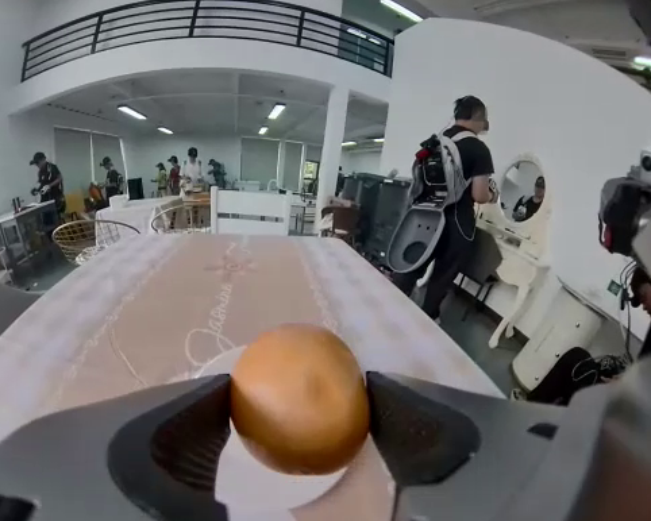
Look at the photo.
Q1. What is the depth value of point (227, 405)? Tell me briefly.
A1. Close to 0.07m.

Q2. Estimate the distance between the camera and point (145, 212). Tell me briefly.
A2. Estimated at 1.23m.

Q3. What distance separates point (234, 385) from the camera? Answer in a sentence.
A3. It's 0.07m away.

